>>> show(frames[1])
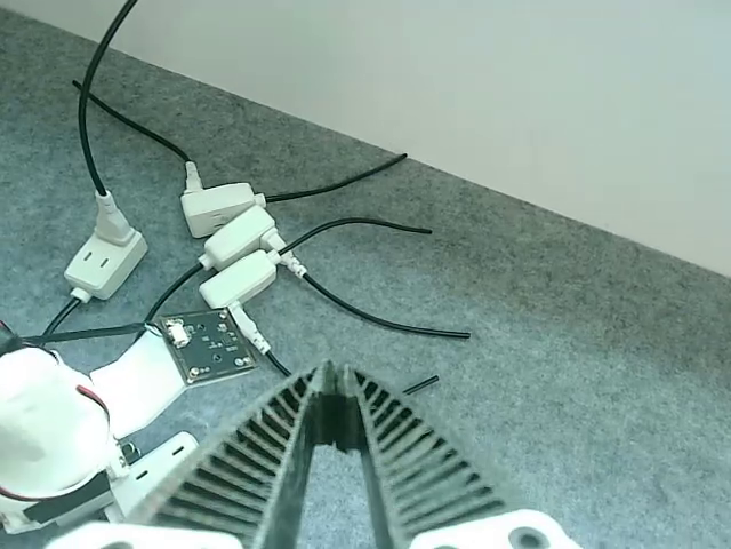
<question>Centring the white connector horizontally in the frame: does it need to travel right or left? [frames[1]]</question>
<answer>right</answer>
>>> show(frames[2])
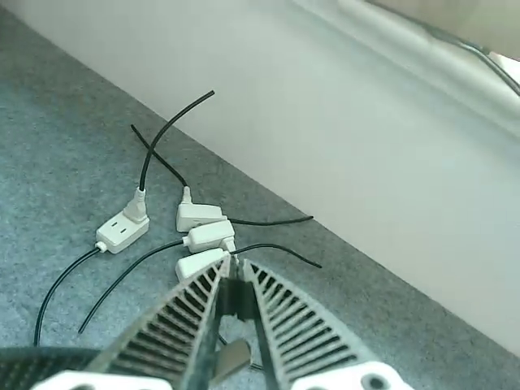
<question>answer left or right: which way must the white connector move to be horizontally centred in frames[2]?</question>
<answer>right</answer>
